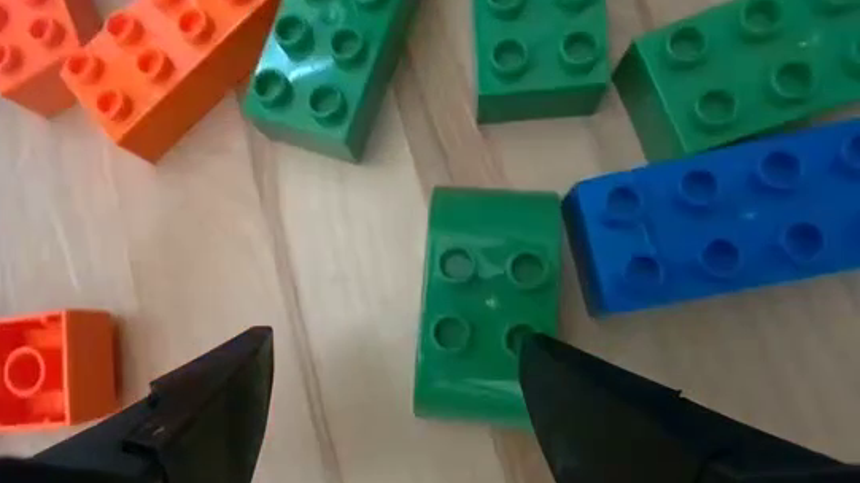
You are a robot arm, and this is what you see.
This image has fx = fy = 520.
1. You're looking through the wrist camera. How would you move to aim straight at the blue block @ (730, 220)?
right 0.073 m; up 0.027 m
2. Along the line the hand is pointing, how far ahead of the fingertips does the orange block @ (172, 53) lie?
0.064 m
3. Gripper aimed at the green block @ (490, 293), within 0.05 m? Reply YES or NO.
YES
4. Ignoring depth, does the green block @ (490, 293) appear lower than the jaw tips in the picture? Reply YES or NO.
NO
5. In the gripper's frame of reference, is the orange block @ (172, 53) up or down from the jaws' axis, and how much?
up 0.064 m
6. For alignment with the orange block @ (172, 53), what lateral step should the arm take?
left 0.063 m
